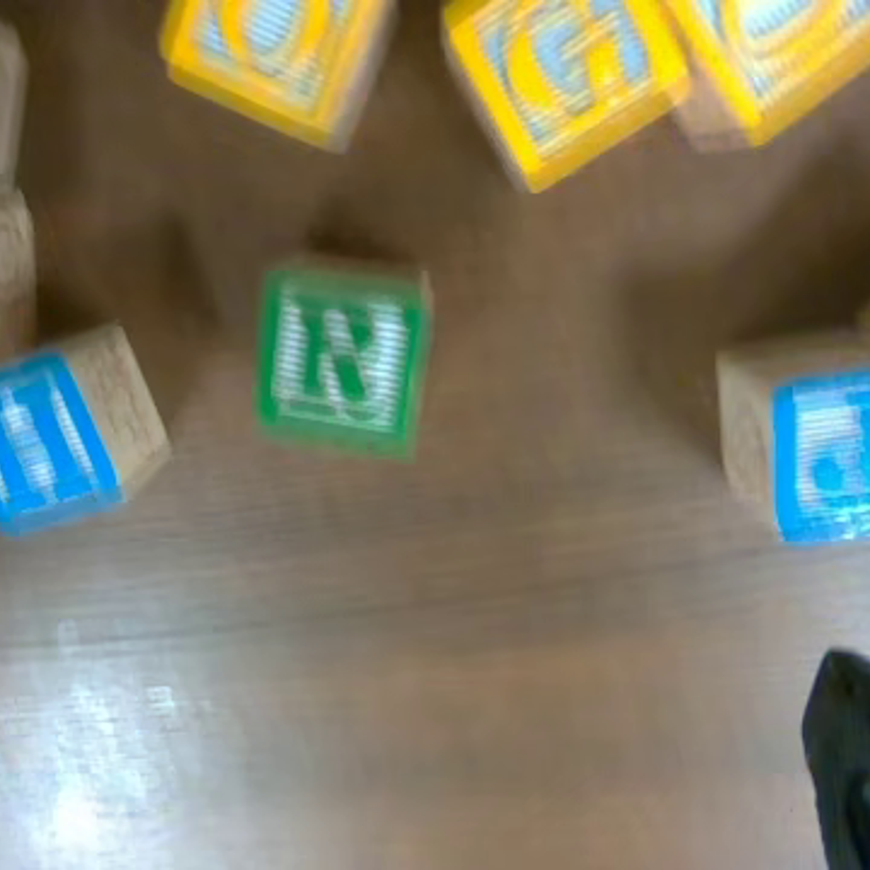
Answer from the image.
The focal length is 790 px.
By how much should the gripper move forward to bring its tips level with the green-R cube near (349, 310)?
Options: 7.0 centimeters | 3.5 centimeters | 0.8 centimeters | 1.7 centimeters
7.0 centimeters
Can you confirm the jaws are lined up with the green-R cube near (349, 310) to within 4.8 centimeters?
Options: No | Yes
Yes
Across and up/down, how far is the yellow-bordered cube near (569, 64) from where the TCP is pointing?
Options: left by 3.4 centimeters, then down by 7.1 centimeters | right by 3.4 centimeters, then up by 7.1 centimeters | right by 3.4 centimeters, then down by 7.1 centimeters | left by 3.4 centimeters, then up by 7.1 centimeters
right by 3.4 centimeters, then up by 7.1 centimeters
